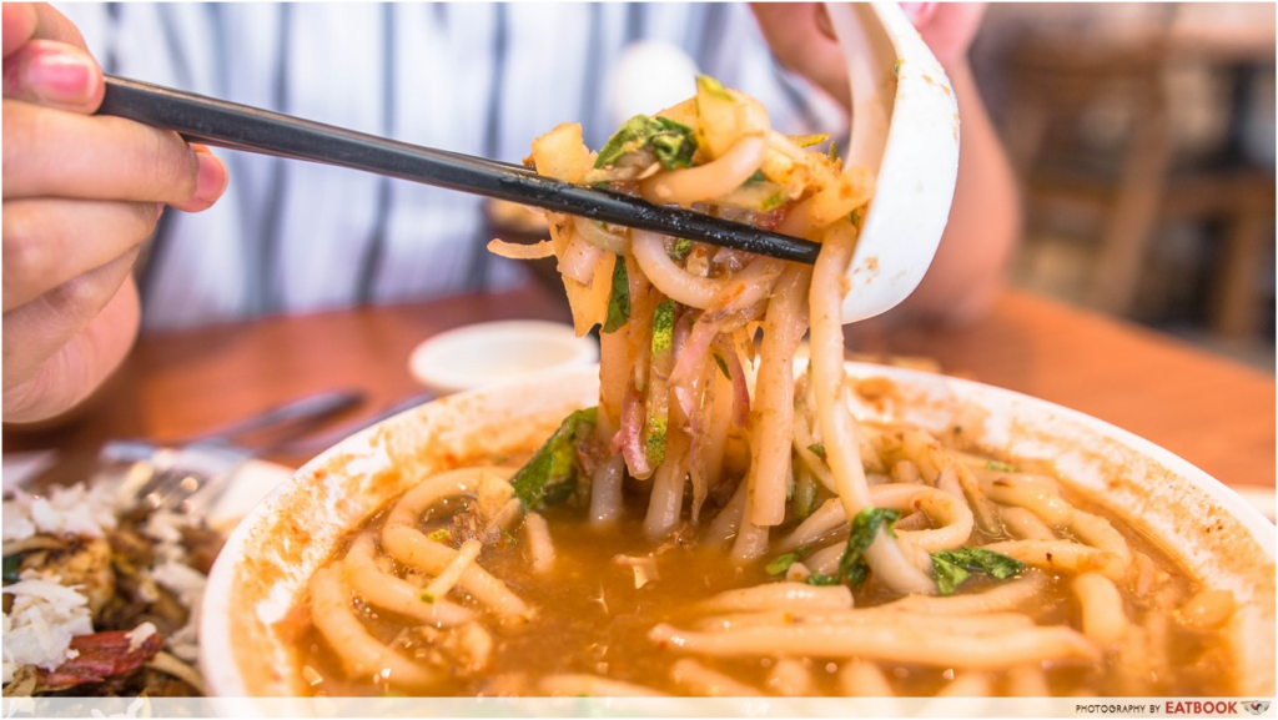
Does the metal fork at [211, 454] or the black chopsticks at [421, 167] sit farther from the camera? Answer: the metal fork
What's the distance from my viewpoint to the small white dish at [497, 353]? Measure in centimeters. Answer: about 39.5 centimeters
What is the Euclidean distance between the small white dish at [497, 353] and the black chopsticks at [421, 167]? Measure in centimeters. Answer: about 20.6 centimeters
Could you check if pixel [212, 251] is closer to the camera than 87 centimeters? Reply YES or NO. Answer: YES
